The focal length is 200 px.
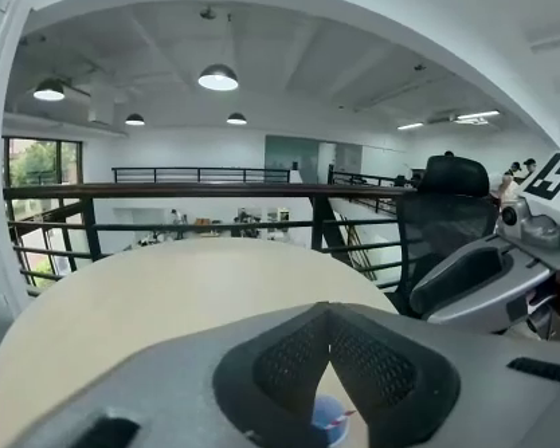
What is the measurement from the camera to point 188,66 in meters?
4.134

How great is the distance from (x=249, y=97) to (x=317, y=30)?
12.489ft

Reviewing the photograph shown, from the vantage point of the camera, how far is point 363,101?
5531 mm

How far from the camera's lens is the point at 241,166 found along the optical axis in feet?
22.960

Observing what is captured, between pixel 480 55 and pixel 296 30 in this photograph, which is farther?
pixel 296 30

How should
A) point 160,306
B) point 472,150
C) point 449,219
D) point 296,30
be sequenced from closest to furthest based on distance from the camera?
1. point 160,306
2. point 449,219
3. point 296,30
4. point 472,150

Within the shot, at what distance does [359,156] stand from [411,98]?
3.247 metres

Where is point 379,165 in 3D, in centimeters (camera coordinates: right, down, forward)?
(407.3, -243.2, 748.9)

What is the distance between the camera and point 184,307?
516 millimetres

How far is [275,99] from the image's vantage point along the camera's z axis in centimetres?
621.5

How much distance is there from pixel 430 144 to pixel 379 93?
3086mm

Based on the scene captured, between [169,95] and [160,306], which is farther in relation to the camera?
[169,95]

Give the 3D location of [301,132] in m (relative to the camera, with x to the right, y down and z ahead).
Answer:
(0.680, -3.287, 6.787)

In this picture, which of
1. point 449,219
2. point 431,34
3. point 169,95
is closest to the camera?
point 449,219

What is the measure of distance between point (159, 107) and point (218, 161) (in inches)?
104.21

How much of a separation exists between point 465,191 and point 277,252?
914 millimetres

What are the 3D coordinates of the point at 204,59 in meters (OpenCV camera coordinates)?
(-1.951, -3.729, 3.894)

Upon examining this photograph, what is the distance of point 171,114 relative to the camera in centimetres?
590.1

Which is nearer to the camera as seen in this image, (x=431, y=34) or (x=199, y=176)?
(x=431, y=34)

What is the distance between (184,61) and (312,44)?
2.997 metres

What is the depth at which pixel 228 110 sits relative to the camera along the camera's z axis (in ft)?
20.214

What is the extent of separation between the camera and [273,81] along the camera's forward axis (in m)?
5.079

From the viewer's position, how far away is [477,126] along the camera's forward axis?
13.087 feet
